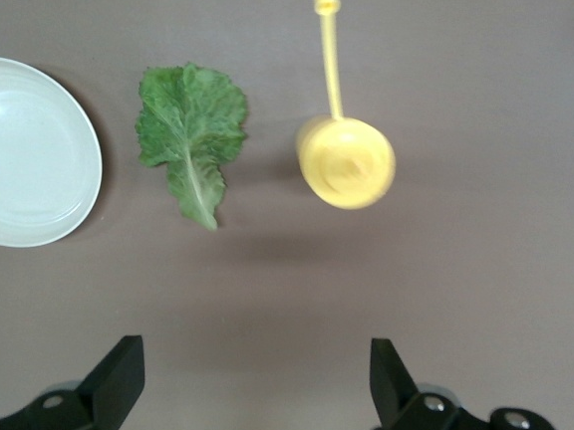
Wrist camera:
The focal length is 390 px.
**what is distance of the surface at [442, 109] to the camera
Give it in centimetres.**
approx. 41.6 centimetres

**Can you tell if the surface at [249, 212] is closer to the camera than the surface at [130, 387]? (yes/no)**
no

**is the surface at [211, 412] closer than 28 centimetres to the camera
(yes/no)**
no

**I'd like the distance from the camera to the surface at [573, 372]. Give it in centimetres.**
approx. 51.4 centimetres

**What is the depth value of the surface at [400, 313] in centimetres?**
approx. 48.4 centimetres

